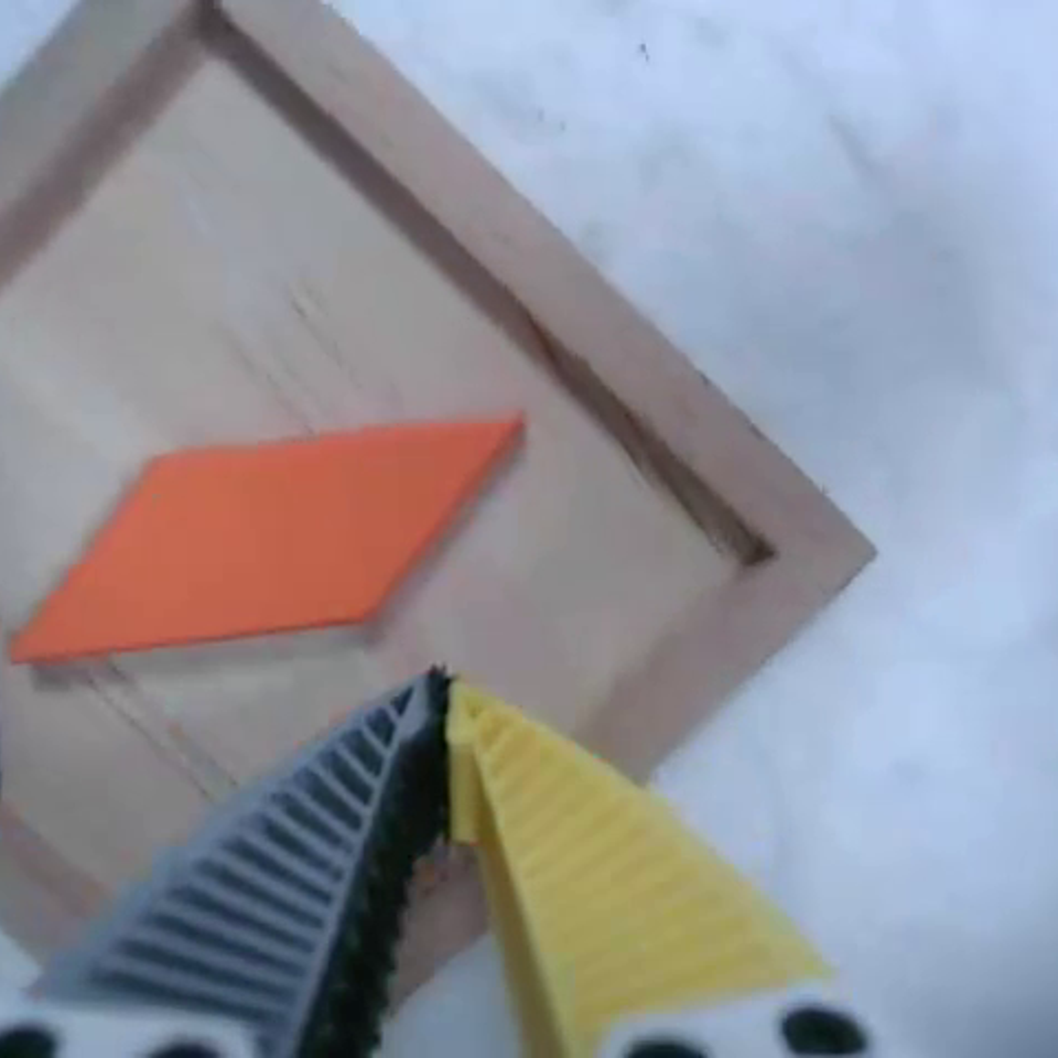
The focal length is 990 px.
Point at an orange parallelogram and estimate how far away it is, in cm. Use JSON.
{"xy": [287, 534], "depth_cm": 13.7}
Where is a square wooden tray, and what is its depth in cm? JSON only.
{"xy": [208, 230], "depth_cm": 13.9}
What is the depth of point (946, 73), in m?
0.14
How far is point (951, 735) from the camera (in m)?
0.15
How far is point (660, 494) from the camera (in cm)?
14.1
